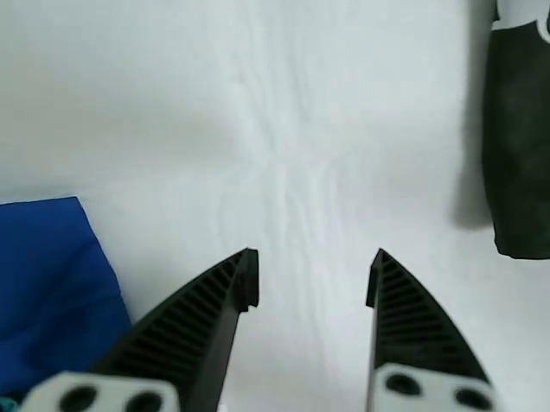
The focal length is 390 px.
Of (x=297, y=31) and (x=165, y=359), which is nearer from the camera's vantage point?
(x=165, y=359)

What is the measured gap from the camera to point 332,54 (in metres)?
0.173

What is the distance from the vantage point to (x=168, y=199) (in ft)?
0.663

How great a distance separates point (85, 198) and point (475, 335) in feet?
0.754

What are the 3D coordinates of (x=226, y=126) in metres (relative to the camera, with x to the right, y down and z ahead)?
(-0.023, -0.038, 0.187)

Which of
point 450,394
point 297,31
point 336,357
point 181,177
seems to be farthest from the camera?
point 336,357

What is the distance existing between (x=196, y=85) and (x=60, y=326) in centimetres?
14.1

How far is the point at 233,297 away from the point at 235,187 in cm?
9.3

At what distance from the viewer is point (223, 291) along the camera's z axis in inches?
4.35

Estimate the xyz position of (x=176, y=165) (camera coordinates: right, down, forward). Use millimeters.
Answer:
(-49, -20, 195)

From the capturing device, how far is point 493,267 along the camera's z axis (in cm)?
21.1

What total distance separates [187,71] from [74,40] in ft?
0.166

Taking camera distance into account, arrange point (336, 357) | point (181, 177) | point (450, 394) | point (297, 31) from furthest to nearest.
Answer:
point (336, 357) → point (181, 177) → point (297, 31) → point (450, 394)

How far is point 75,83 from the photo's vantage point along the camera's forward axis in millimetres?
181

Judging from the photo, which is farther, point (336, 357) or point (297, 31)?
point (336, 357)

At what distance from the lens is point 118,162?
195 mm

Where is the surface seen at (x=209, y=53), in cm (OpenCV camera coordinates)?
(-2.9, -6.8, 17.4)

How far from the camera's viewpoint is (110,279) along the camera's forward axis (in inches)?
8.44

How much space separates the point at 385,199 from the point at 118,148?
0.135 meters

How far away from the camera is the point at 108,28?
0.563 ft

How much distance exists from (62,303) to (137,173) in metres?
0.079

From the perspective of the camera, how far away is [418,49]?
171 millimetres

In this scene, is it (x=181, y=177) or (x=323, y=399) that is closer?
(x=181, y=177)
